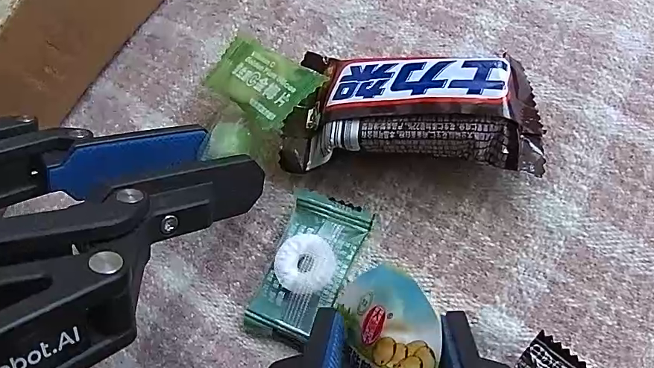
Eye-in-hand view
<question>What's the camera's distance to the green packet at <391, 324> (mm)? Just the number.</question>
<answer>106</answer>
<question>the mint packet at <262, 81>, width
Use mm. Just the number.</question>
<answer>22</answer>
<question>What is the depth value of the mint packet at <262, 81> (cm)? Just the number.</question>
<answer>14.2</answer>
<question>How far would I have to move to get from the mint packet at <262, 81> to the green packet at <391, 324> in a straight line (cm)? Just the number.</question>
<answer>8.8</answer>
